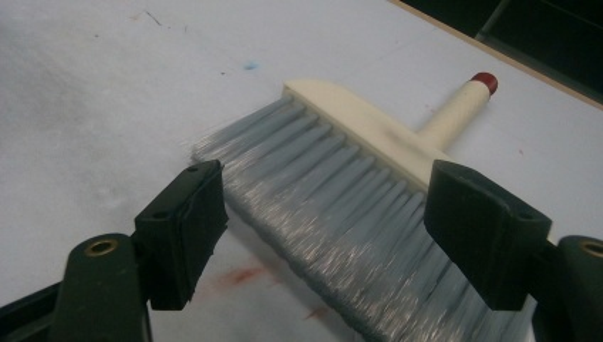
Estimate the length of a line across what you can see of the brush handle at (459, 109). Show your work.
Real span: about 2.0 cm
Edge pixels: (449, 100), (471, 120)
Apparent span = sqrt((471 - 449)^2 + (120 - 100)^2) = 30 px
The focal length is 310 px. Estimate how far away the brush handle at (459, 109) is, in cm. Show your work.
Depth = focal length * real span / apparent span = 310 * 2.0 / 30 = 20.7 cm
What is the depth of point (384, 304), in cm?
11.2
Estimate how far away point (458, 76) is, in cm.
29.2
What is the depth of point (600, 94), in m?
1.27
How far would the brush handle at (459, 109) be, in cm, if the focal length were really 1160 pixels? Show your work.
Depth = focal length * real span / apparent span = 1160 * 2.0 / 30 = 77.3 cm
